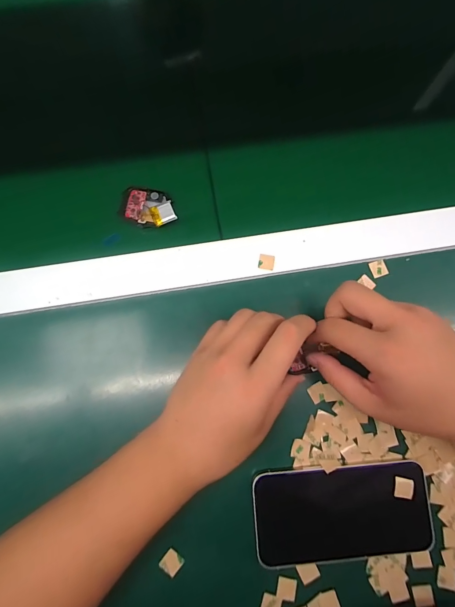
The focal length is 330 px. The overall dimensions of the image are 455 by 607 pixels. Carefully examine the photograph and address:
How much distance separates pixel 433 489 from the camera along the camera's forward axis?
11.08 inches

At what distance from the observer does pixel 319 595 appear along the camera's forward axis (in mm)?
267

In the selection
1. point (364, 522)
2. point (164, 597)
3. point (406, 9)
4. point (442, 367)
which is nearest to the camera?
point (442, 367)

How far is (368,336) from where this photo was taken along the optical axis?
221 mm

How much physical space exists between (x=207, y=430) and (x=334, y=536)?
421mm

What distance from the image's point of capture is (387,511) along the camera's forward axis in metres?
0.50

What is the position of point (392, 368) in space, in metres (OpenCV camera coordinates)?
(0.107, 0.042, 0.211)

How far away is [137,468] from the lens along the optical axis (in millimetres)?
227

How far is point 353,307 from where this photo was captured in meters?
0.24

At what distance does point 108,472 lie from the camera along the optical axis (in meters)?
0.24

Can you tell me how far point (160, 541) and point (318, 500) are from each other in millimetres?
332

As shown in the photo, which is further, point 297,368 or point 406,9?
point 406,9

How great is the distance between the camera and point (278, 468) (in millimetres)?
280

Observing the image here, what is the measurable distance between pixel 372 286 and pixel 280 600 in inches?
10.93

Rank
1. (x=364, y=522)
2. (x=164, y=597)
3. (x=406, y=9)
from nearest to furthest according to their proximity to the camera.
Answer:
(x=164, y=597)
(x=364, y=522)
(x=406, y=9)

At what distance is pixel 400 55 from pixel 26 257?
978 millimetres

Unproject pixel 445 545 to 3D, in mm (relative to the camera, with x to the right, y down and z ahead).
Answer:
(185, 205, 275)

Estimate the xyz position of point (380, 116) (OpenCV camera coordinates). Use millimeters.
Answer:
(409, -499, 872)

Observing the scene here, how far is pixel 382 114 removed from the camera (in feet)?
2.84

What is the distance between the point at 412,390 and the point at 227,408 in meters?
0.12

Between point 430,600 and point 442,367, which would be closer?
point 442,367

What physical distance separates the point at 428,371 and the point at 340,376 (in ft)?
0.21

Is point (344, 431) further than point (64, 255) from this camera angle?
No
